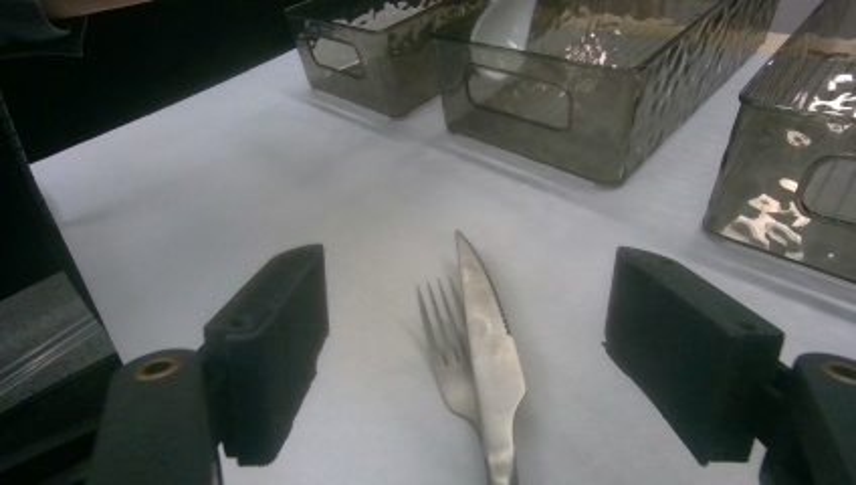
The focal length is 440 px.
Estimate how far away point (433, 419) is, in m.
0.188
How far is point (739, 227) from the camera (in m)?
0.219
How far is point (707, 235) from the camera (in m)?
0.235
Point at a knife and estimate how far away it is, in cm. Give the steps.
Pixel: (497, 372)
Edge pixels: (473, 360), (517, 354)
Size in the image = sqrt((517 - 473)^2 + (360 - 354)^2) = 44 px
Real size ≈ 1.9 cm
Distance from the camera = focal length * real size / size in the image = 440 * 1.9 / 44 = 19.0 cm
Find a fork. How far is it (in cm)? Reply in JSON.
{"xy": [447, 338], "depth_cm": 21.6}
